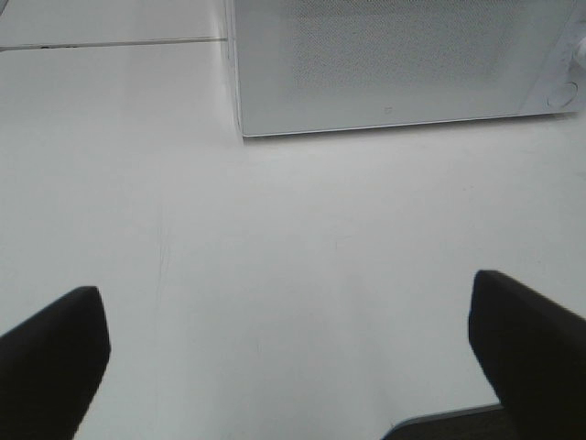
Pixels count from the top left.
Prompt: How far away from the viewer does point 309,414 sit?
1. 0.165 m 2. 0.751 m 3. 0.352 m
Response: 3.

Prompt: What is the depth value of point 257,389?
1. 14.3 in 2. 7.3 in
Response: 1.

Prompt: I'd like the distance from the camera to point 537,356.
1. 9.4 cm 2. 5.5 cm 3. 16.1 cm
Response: 1.

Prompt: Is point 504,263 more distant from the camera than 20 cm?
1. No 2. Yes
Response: 2.

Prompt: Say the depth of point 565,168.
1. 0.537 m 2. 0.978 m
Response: 1.

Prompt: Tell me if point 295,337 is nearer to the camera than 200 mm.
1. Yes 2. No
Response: 2.

